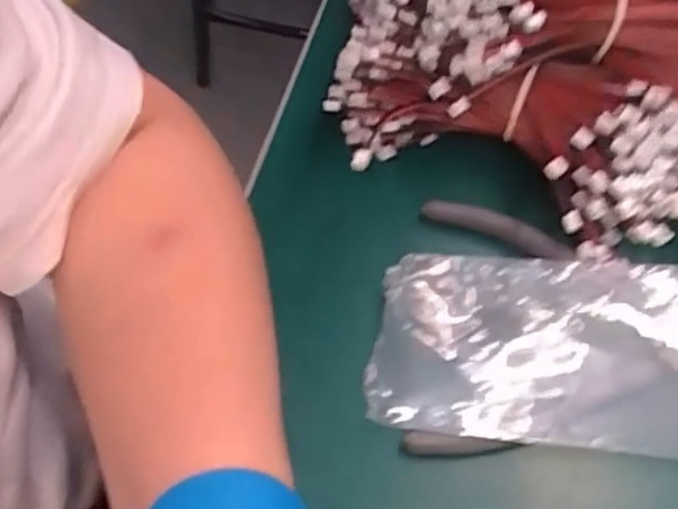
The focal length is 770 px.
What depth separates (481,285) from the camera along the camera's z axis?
32.9 centimetres

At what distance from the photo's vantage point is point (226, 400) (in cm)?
26.7

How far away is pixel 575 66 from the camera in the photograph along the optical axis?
331 mm

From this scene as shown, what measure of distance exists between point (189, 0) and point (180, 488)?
1.164 meters

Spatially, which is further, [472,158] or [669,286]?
[472,158]

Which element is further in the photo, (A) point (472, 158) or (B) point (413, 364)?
(A) point (472, 158)

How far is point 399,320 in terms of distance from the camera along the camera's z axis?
0.317m

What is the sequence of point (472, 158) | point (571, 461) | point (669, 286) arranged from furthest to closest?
point (472, 158), point (669, 286), point (571, 461)

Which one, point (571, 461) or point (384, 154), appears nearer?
point (571, 461)

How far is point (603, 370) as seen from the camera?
12.03 inches

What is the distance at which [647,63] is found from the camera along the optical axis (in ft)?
1.034

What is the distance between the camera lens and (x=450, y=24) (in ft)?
0.995

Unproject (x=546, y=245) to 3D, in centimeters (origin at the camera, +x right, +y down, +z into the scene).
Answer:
(9.1, -0.4, 33.5)

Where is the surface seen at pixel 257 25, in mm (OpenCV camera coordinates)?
(-124, -349, 1176)

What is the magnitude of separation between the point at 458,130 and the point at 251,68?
971 millimetres

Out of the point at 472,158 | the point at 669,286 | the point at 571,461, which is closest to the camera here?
the point at 571,461

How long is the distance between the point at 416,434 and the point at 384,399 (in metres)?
0.019

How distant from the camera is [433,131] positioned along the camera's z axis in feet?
1.165

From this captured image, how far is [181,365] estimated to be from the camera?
0.871ft

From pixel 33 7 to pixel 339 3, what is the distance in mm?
201

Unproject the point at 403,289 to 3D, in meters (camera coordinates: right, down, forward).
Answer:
(0.027, 0.015, 0.324)

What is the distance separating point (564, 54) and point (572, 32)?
1.8 cm

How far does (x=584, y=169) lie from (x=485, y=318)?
7.4 centimetres
